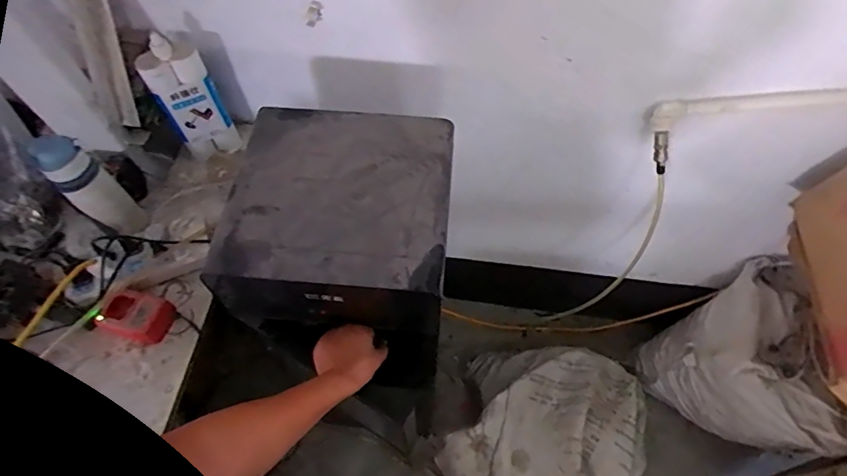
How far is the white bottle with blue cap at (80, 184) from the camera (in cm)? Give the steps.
Edges: (40, 136), (136, 232)
Physical size: about 22.2 cm
Size in the image = sqrt((136 - 40)^2 + (232 - 136)^2) = 136 px
Focal length: about 500 px
Depth = focal length * physical size / size in the image = 500 * 22.2 / 136 = 81.6 cm
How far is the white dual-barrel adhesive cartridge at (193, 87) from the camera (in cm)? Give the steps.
Edges: (151, 31), (232, 152)
Physical size: about 26.3 cm
Size in the image = sqrt((232 - 151)^2 + (152 - 31)^2) = 146 px
Depth = focal length * physical size / size in the image = 500 * 26.3 / 146 = 90.1 cm
